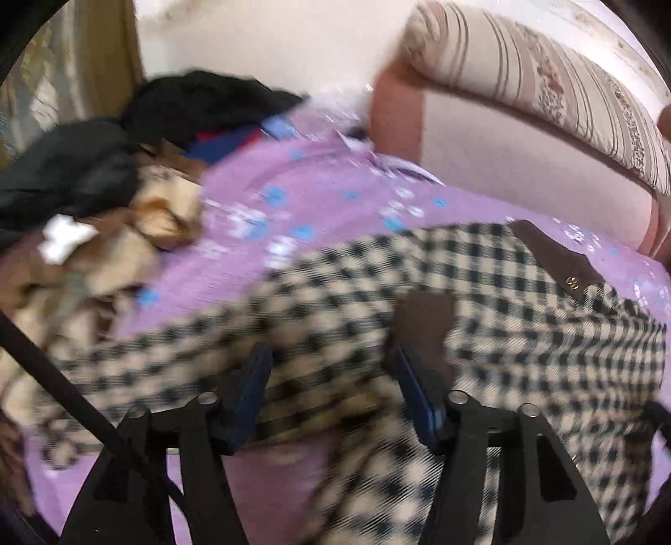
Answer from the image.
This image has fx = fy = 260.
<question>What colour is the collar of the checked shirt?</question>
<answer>The collar is dark brown.</answer>
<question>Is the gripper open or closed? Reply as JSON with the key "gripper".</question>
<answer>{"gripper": "open"}</answer>
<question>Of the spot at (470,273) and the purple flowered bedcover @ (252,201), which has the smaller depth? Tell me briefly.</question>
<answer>The spot at (470,273) is closer to the camera.</answer>
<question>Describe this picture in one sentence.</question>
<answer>Black gripper fingers are held over a black and beige checked shirt lying on a purple flowered bedcover, with a pile of clothes to the left and a striped cushion or bolster at the back.</answer>
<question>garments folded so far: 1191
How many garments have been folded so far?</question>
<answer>So far, 1191 garments have been folded.</answer>
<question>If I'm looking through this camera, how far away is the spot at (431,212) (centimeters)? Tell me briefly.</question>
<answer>About 35.3 centimeters.</answer>
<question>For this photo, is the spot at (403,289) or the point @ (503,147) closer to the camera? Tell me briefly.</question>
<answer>The spot at (403,289) is in front.</answer>
